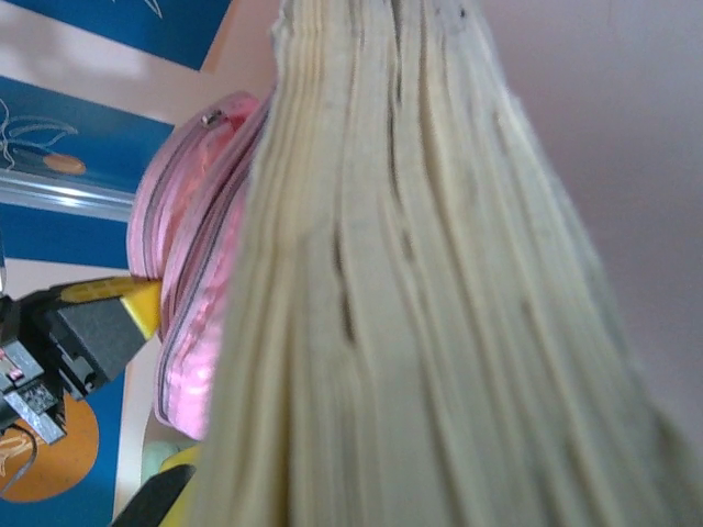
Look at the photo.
I want the one farther from the camera, the point at (x=207, y=92) or the point at (x=104, y=171).
the point at (x=104, y=171)
Estimate depth: the point at (x=60, y=389). A rough figure will do.
256 mm
I'd like the distance from the camera to the point at (x=130, y=433). A rough figure will do.
738 mm
Estimate, in the real 3D scene, the distance from the point at (x=104, y=171) to the point at (x=130, y=433). A rough figure will do.
457 mm
From the viewpoint of this shot, is the point at (x=36, y=459) under 300 mm away? Reply YES or NO.
NO
Quick check: how far is the point at (x=40, y=266) from the point at (x=207, y=92)? A rough figure will do.
442 mm
Range to the point at (x=40, y=266)? A rough figure will do.
737 mm
